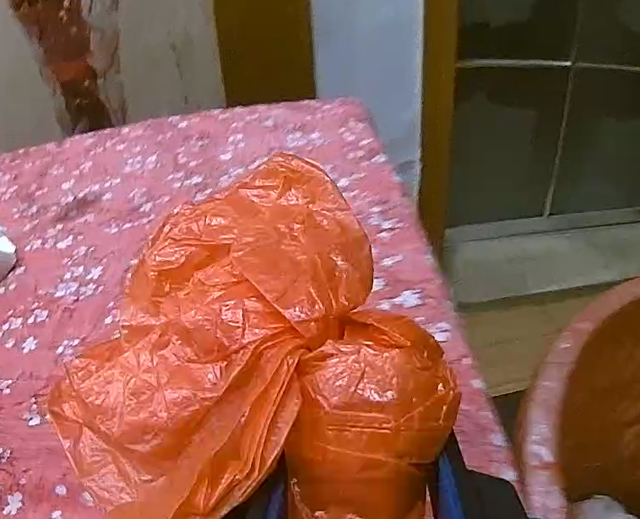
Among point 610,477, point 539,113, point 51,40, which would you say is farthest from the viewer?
point 539,113

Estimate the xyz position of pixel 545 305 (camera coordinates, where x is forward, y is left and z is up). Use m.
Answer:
(1.330, -0.616, -0.118)

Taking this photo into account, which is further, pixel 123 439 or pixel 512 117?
pixel 512 117

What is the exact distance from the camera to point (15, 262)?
297 millimetres

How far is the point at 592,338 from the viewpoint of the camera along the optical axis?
0.762 ft

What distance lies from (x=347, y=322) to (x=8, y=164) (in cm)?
45.9

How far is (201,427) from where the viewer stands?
10.0cm

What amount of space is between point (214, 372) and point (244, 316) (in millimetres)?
14

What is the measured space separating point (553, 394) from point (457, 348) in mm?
48

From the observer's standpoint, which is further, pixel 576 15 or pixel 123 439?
pixel 576 15

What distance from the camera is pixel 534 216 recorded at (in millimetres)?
1520

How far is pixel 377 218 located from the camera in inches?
11.87

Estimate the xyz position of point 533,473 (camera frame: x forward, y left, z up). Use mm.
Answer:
(175, -81, -81)

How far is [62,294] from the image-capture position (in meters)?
0.268

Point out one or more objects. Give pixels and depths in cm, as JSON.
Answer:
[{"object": "bigger orange bag", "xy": [360, 435], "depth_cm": 9.5}]

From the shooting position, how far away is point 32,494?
16.8cm

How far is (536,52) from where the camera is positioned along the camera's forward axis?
1198mm

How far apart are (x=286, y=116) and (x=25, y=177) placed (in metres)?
0.237
